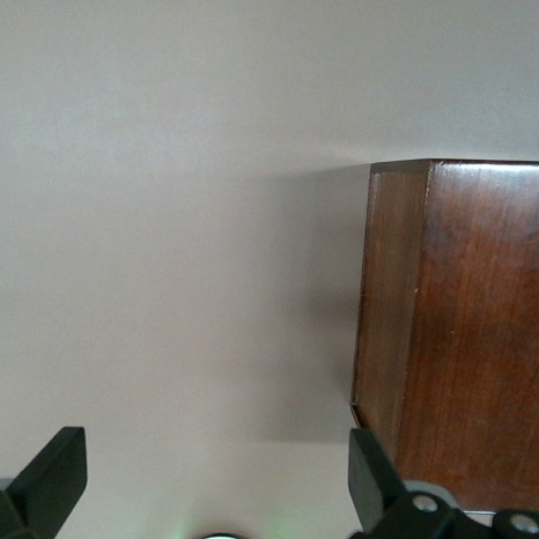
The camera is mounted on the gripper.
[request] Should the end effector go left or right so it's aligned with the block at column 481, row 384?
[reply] Right.
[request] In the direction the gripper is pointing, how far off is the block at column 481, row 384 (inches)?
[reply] About 9.8 inches.
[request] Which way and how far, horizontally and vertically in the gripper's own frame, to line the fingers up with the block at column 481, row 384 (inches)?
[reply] Right 9.1 inches, down 2.2 inches.
